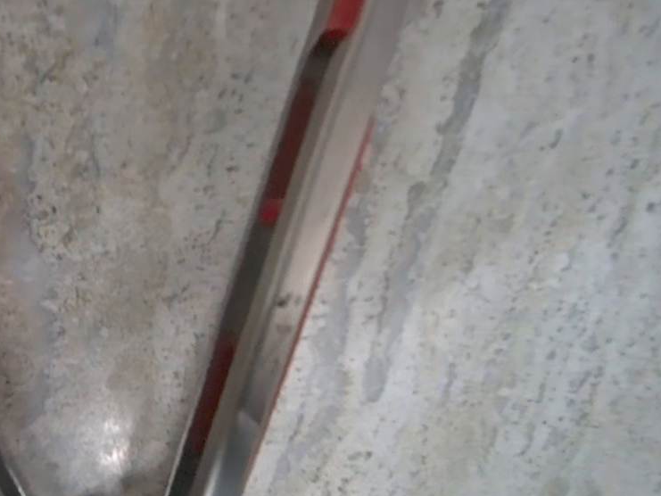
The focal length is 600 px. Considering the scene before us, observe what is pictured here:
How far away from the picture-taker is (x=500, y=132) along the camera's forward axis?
137mm

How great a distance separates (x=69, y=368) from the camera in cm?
10.2

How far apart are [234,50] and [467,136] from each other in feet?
0.166

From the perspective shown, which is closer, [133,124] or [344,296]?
[133,124]

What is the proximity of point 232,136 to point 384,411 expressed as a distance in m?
0.067

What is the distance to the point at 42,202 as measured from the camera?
0.093 meters

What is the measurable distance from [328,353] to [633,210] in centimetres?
7.2

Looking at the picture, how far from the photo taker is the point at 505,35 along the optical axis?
0.132 metres

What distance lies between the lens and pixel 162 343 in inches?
4.37

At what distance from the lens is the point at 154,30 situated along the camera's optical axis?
3.81 inches

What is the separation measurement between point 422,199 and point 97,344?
69 mm

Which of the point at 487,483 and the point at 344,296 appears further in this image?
the point at 487,483

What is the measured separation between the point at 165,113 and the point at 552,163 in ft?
0.267

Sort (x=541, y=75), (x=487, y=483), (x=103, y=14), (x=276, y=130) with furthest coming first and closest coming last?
1. (x=487, y=483)
2. (x=541, y=75)
3. (x=276, y=130)
4. (x=103, y=14)

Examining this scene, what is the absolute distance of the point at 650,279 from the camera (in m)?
0.167

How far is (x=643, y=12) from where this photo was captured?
0.146 metres

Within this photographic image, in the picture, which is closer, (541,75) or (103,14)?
(103,14)

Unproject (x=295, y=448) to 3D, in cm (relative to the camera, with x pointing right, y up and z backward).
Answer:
(-0.8, -4.0, -13.2)

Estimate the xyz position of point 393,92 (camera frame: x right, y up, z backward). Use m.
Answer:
(0.010, 0.026, -0.123)

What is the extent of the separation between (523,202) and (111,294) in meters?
0.086

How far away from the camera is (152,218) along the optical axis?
0.341 feet

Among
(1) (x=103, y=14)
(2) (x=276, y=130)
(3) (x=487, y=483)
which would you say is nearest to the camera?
(1) (x=103, y=14)

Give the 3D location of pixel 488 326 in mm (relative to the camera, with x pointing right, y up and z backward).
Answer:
(30, -16, -148)
